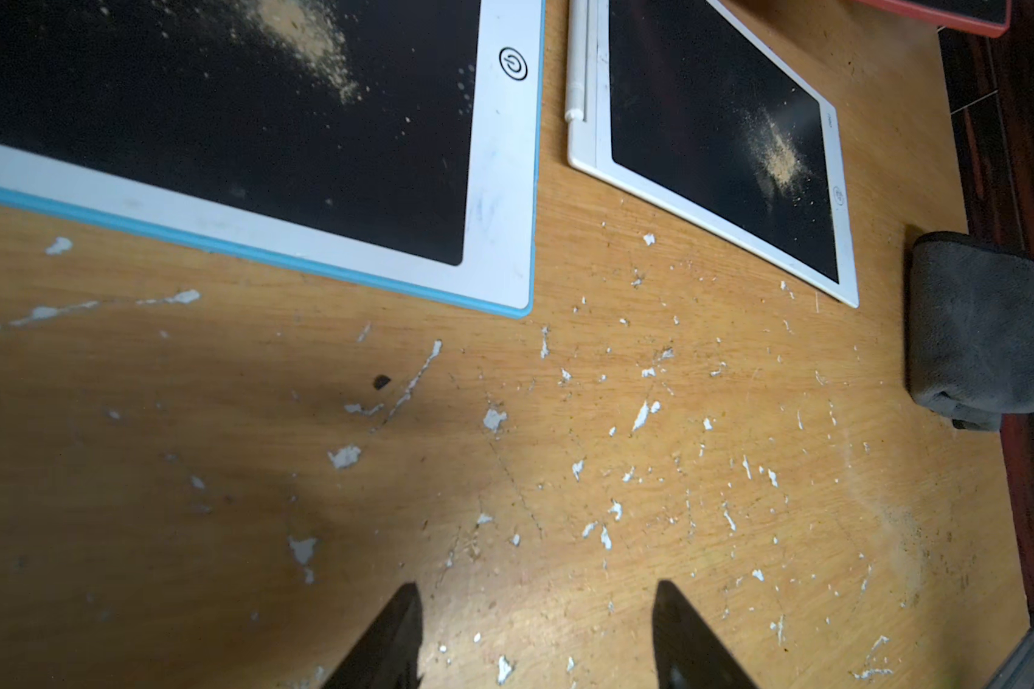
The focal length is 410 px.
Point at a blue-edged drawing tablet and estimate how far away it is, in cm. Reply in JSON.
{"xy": [216, 124], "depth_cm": 11.2}
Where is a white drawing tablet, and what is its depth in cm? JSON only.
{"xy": [713, 140], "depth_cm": 23.2}
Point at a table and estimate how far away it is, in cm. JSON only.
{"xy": [627, 443], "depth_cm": 17.8}
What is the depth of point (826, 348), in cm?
27.9
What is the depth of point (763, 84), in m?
0.269
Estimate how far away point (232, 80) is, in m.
0.115
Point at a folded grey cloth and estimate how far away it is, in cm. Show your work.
Pixel: (985, 329)
Edges: (990, 244), (990, 431)
Size in the image = 431 - 244 = 187 px
Real size ≈ 15.2 cm
Depth = focal length × real size / size in the image = 410 × 15.2 / 187 = 33.3 cm
